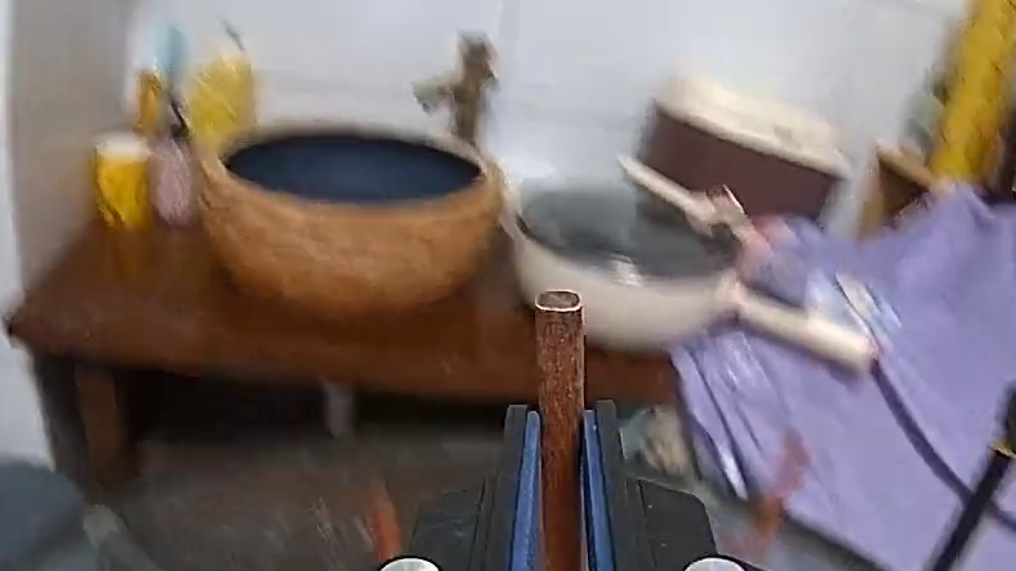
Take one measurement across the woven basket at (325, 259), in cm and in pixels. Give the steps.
True span ~ 33.7 cm
Edges: (212, 246), (498, 217)
Span in the image = sqrt((498 - 212)**2 + (246 - 217)**2) = 287 px
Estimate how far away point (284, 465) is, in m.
0.629
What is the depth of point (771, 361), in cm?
90.6
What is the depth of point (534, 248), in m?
0.901
